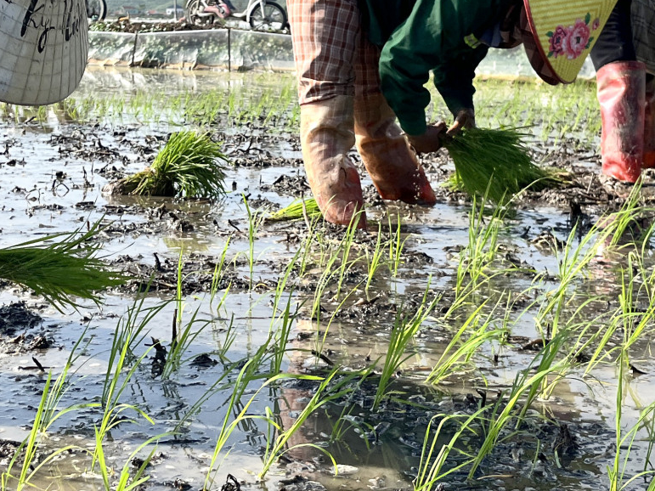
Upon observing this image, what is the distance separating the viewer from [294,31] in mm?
4567

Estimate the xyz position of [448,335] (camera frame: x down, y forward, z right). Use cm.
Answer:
(24, 313, 33)

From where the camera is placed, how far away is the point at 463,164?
462 cm

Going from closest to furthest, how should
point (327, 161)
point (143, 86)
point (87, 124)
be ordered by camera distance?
point (327, 161)
point (87, 124)
point (143, 86)

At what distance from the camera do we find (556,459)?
2299 mm

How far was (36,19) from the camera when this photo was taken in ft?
6.71

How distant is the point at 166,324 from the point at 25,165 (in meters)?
3.31

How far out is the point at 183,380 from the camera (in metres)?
2.67

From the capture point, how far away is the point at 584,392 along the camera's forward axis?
8.96 ft

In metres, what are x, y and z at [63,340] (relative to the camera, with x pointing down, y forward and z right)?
(0.25, 2.94, -0.70)

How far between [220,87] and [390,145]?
8.60 m

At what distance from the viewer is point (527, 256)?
4.20 meters

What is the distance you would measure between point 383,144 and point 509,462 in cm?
266

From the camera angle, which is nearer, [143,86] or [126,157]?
[126,157]

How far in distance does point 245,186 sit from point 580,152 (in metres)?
2.72

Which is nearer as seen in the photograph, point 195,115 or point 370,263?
point 370,263

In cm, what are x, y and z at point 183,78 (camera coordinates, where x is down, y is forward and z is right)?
(-224, 1491, -194)

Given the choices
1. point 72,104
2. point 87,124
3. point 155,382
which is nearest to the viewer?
point 155,382

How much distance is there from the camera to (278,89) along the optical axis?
39.1 ft

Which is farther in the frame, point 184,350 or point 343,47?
point 343,47

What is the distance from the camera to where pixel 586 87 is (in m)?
12.7

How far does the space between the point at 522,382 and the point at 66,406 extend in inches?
38.8

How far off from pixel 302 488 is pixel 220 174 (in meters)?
3.23
